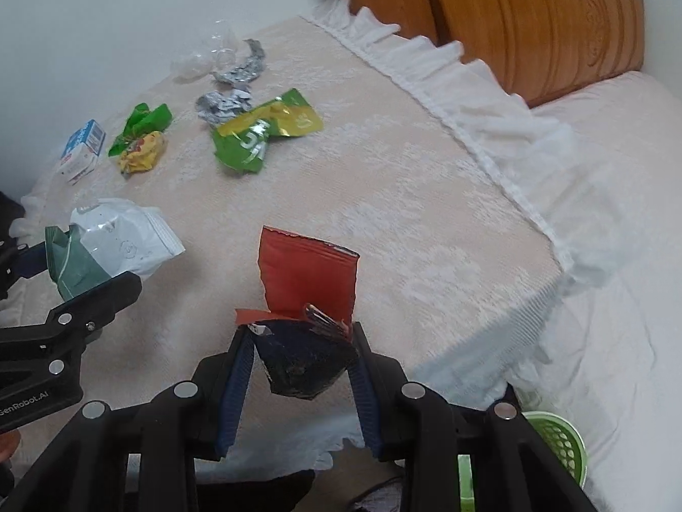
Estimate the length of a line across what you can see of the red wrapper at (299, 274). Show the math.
Physical span: about 3.7 cm
Edge pixels: (259, 270), (356, 280)
Apparent span = sqrt((356 - 259)^2 + (280 - 270)^2) = 98 px
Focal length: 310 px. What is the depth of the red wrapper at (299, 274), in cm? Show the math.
Distance = focal length * physical span / apparent span = 310 * 3.7 / 98 = 11.7 cm
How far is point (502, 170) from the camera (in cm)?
19.2
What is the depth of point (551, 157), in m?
0.171
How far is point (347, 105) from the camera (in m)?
0.285
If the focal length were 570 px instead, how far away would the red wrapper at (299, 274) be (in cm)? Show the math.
Distance = focal length * physical span / apparent span = 570 * 3.7 / 98 = 21.5 cm
